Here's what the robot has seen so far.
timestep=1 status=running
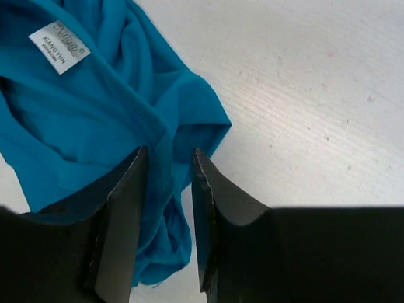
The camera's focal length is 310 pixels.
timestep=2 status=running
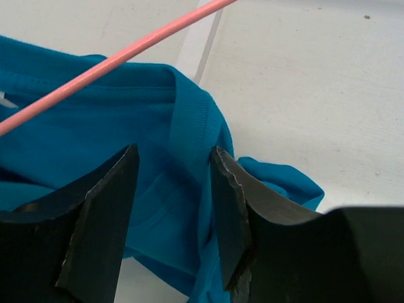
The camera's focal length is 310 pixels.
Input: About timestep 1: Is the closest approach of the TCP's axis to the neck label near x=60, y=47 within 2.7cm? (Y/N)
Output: N.
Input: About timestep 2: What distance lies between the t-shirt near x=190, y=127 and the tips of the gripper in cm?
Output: 1.6cm.
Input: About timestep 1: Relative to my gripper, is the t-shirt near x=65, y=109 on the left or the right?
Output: I'm going with left.
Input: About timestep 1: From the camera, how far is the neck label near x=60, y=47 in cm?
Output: I'd estimate 16.6cm.
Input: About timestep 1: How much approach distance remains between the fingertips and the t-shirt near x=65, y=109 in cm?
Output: 3.8cm forward.
